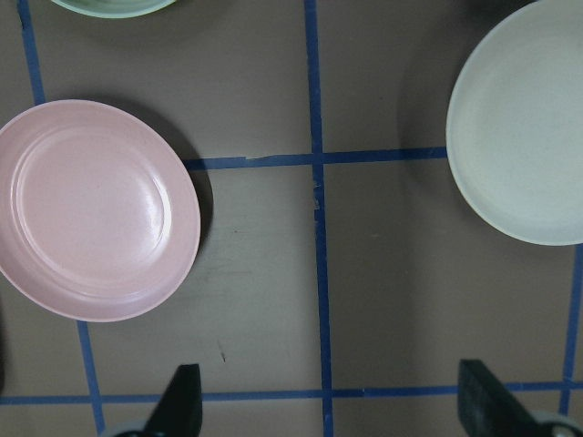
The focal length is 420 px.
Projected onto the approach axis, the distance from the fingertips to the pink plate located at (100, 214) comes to 24.5 cm.
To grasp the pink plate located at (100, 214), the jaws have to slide left.
